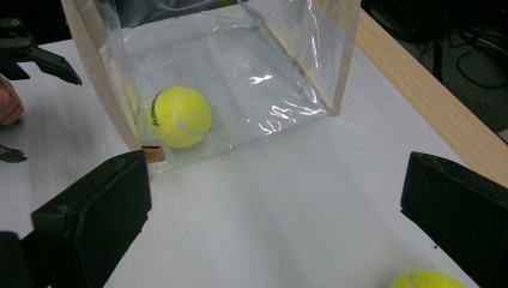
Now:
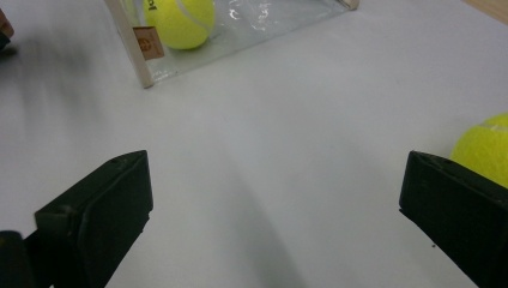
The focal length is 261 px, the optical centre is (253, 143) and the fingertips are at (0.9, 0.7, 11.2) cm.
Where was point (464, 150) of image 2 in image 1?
out of view
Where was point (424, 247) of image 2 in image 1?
out of view
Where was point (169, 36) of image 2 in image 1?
[171, 141]
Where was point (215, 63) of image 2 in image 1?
[209, 159]
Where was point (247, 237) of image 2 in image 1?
out of view
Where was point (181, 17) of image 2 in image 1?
[180, 134]
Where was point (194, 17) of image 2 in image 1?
[192, 132]
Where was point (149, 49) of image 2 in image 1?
[153, 157]
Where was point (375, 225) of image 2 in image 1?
out of view
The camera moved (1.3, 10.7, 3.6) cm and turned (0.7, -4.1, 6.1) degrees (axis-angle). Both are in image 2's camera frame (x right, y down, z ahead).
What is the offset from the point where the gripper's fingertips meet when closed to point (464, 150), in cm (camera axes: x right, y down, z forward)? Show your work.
In image 1: out of view, so can't triangulate
Depth by eye ≈ 15.5 cm
Right of the camera = (x - centre x) × depth / focal length = (464 - 253) × 15.5 / 261 = 12.5 cm
Down from the camera = (y - centre y) × depth / focal length = (150 - 143) × 15.5 / 261 = 0.4 cm
Offset = (right, down, depth) - fingertips = (12.5, 0.4, 15.5) - (0.9, 0.7, 11.2) = (11.6, -0.3, 4.3) cm
Between the fingers? no
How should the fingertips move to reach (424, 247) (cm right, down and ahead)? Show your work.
In image 1: out of view, so can't triangulate
Depth by eye ≈ 16.1 cm
Right of the camera ≈ 10.7 cm
Down from the camera ≈ 6.5 cm
Offset = (right, down, depth) - fingertips = (10.7, 6.5, 16.1) - (0.9, 0.7, 11.2) = (9.8, 5.8, 4.9) cm
Between the fingers? no
